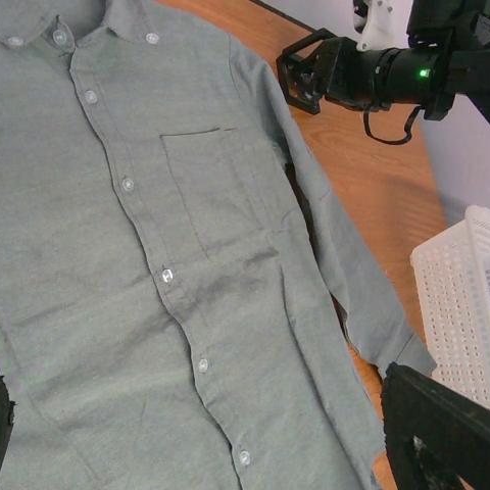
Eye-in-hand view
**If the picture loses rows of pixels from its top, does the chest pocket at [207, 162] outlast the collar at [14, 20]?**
yes

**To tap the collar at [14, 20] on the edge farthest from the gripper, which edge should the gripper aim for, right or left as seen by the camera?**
left

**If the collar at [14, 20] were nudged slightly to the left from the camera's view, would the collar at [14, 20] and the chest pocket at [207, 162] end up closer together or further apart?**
further apart

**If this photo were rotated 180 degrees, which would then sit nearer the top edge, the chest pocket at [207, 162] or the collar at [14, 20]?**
the chest pocket

